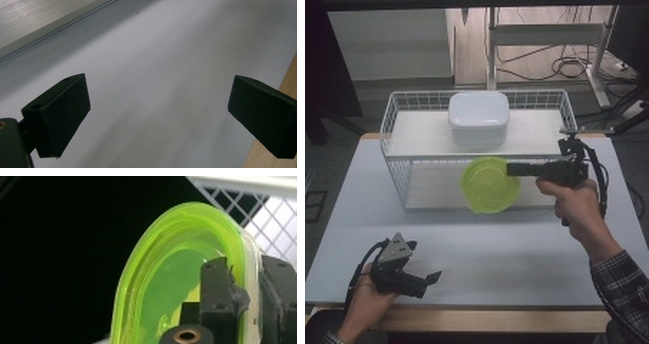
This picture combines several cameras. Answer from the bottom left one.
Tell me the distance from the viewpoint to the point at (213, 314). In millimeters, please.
75 millimeters
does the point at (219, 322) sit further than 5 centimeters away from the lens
yes
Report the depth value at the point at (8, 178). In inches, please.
41.5 inches
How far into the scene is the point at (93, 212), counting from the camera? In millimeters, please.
1150 millimeters
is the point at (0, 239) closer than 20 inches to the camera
no
